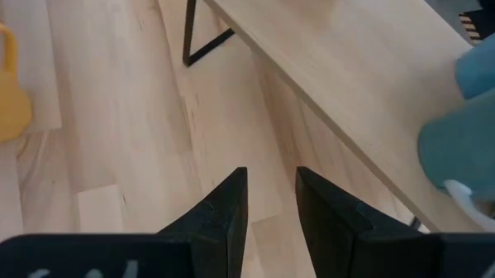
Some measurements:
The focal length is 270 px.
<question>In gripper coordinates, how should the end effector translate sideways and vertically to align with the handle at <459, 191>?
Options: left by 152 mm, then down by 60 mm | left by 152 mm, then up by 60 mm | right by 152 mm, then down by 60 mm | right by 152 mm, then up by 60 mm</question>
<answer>right by 152 mm, then down by 60 mm</answer>
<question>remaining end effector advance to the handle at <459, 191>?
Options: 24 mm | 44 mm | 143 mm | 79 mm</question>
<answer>79 mm</answer>
